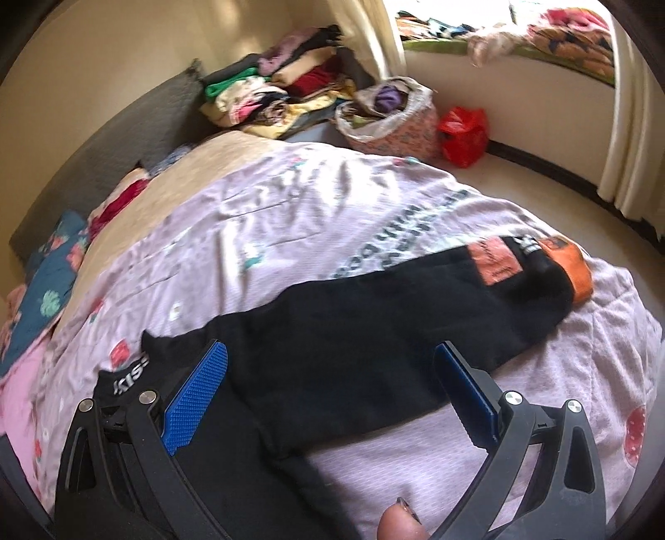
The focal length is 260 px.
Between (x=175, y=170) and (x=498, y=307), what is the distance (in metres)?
1.443

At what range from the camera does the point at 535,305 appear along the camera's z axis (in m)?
0.162

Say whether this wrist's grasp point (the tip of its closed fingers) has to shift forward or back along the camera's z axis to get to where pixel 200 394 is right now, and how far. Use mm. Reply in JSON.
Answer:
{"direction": "back", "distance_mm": 50}

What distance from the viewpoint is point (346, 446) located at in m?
0.149

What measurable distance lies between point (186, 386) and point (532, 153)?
1.563m

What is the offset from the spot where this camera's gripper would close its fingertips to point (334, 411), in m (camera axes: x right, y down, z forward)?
(0.002, 0.063, 0.035)

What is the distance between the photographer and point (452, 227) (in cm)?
25.4

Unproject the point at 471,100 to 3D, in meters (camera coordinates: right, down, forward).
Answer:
(0.774, -0.946, 1.001)

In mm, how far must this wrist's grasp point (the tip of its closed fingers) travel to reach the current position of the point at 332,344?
76

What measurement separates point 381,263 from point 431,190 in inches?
5.32

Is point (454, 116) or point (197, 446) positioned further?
point (454, 116)

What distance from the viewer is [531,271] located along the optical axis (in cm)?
17.5

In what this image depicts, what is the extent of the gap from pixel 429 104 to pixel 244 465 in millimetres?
1423

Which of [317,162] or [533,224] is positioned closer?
[533,224]

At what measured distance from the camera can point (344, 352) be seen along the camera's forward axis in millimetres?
196

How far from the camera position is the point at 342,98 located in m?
1.321

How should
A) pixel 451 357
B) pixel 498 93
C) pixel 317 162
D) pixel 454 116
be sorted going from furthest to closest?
1. pixel 454 116
2. pixel 498 93
3. pixel 317 162
4. pixel 451 357

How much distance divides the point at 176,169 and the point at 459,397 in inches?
56.65

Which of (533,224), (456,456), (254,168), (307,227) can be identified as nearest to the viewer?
(456,456)

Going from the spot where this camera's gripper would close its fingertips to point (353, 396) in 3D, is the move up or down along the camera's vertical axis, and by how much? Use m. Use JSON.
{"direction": "down", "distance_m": 0.053}

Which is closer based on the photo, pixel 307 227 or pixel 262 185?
pixel 307 227

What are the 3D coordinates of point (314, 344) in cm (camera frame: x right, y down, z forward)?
(-1.3, 5.9, 20.4)

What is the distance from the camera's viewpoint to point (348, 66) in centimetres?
122.8

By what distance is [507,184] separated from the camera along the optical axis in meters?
0.982

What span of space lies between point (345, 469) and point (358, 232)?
0.242m

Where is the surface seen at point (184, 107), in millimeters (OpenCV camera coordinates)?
(-1032, -1165, 1300)

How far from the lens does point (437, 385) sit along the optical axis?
6.24 inches
